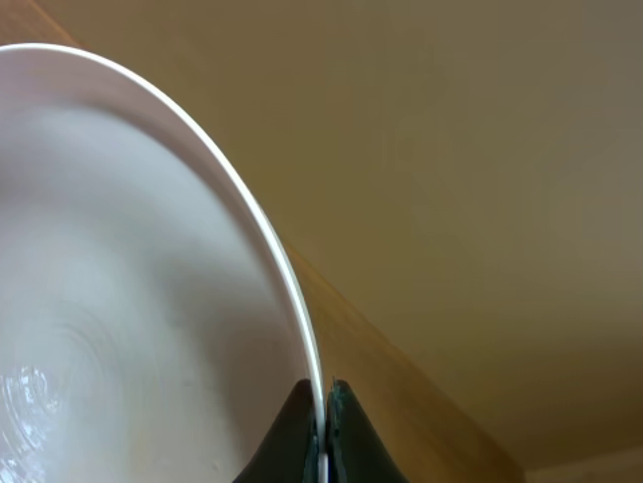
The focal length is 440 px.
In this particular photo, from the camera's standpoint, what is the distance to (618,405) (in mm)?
733

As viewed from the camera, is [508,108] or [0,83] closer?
[0,83]

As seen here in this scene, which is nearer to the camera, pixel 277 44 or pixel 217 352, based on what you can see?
pixel 217 352

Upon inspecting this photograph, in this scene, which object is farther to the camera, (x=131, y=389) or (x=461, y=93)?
(x=461, y=93)

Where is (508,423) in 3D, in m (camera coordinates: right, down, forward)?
(0.348, 0.338, 0.805)

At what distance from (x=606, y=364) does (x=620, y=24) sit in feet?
1.670

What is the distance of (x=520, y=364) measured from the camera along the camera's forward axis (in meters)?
0.712

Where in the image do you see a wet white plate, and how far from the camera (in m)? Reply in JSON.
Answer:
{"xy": [73, 295], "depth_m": 0.127}

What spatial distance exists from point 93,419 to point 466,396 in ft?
2.501

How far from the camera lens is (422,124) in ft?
1.659

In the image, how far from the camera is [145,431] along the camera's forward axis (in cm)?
12.2

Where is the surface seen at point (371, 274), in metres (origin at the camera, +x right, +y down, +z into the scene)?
(0.075, 0.049, 0.651)

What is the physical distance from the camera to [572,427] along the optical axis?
785 millimetres

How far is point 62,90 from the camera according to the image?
11.2 cm

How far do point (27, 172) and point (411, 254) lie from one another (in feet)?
1.771

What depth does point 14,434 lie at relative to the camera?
135mm

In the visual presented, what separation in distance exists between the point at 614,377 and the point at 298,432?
2.660 ft

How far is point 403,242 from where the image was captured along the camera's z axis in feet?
1.996
